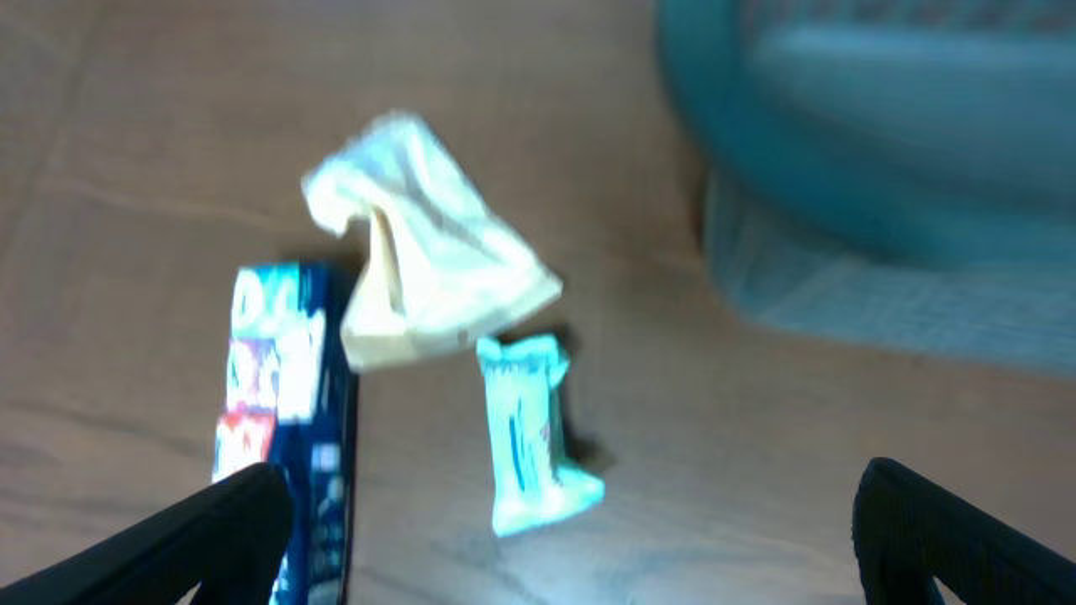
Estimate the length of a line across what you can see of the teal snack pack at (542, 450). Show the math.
Physical size ≈ 12.1 cm
Edge pixels: (533, 337), (549, 523)
Size in pixels = √((549 - 533)² + (523 - 337)²) = 187 px
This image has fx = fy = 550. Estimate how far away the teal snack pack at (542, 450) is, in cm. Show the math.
Depth = focal length × physical size / size in pixels = 550 × 12.1 / 187 = 35.6 cm
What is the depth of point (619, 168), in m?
0.434
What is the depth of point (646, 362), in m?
0.395
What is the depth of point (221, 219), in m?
0.478
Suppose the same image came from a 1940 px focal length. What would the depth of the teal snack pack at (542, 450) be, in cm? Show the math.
Depth = focal length × physical size / size in pixels = 1940 × 12.1 / 187 = 125.5 cm
